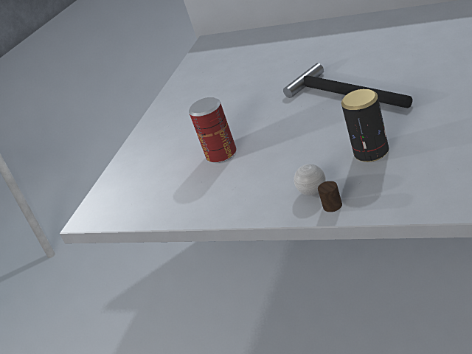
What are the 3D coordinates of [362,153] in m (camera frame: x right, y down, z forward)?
(0.232, -0.044, 1.412)

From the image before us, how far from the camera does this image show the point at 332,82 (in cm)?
165.6

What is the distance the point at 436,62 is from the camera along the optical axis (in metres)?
1.65

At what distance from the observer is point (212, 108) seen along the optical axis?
4.951 ft

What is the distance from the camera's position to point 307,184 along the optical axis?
135.6cm

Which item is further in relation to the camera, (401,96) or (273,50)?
(273,50)

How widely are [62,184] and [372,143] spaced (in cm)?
179.9

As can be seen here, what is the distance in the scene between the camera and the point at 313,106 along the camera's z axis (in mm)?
1648

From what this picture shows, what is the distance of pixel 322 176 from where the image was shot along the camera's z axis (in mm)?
1364

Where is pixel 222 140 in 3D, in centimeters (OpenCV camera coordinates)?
(-2.7, -7.3, 154.2)

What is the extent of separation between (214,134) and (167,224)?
210mm

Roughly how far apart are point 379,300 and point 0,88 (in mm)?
2632

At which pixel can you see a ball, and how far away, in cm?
(309, 179), 135.4 cm

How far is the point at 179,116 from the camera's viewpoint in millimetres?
1787

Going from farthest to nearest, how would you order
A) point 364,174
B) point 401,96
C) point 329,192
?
point 401,96 → point 364,174 → point 329,192

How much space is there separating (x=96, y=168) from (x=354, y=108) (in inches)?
69.75

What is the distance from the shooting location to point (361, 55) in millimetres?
1774

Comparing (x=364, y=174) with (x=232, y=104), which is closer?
(x=364, y=174)
